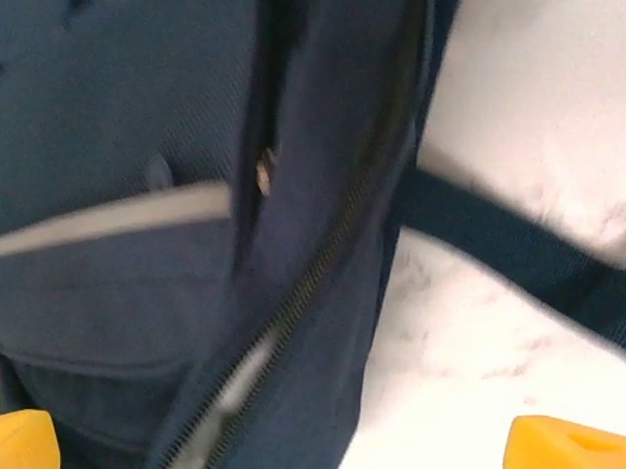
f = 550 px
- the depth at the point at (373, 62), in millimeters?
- about 131 millimeters
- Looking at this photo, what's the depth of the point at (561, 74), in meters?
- about 0.179 meters
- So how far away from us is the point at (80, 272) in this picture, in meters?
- about 0.222 meters
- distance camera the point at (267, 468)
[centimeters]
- about 15.5 centimeters
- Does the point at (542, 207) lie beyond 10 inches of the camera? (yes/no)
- no
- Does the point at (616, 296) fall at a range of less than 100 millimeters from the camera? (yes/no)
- no
